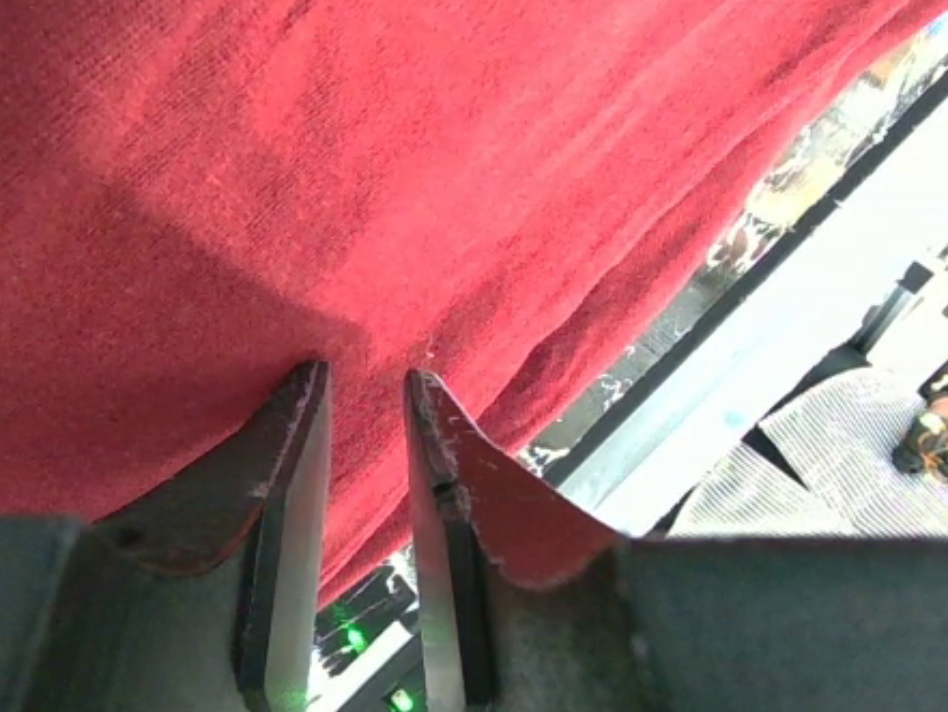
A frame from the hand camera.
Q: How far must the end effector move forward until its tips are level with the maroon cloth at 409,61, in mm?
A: 12 millimetres
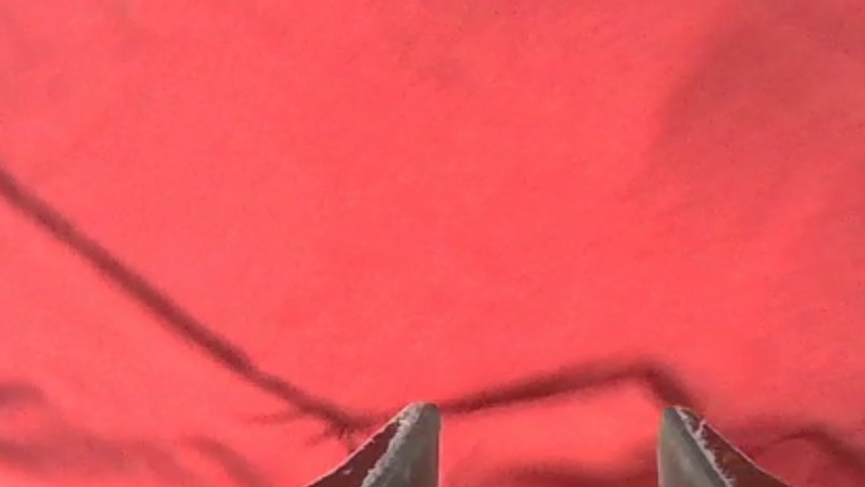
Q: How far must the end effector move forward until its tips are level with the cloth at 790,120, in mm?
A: 93 millimetres
